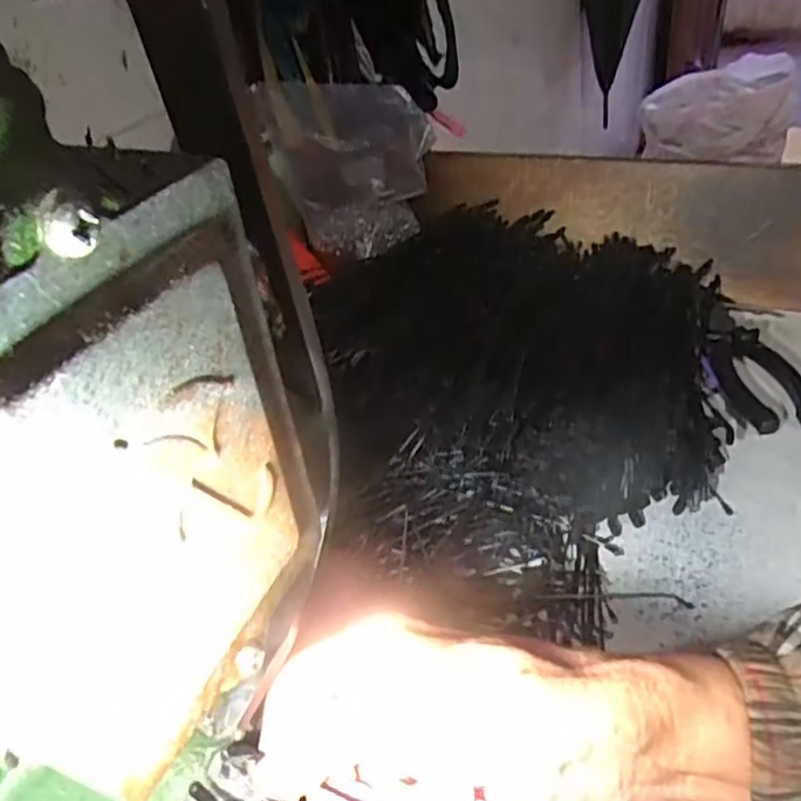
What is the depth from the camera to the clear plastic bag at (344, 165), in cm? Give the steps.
Edge pixels: (260, 135), (433, 135)
Real span across the line of sight ~ 14.4 cm
Span in pixels = 433 - 260 = 173 px
Focal length ~ 710 px
Distance from the camera = focal length * real span / span in pixels = 710 * 14.4 / 173 = 59.1 cm
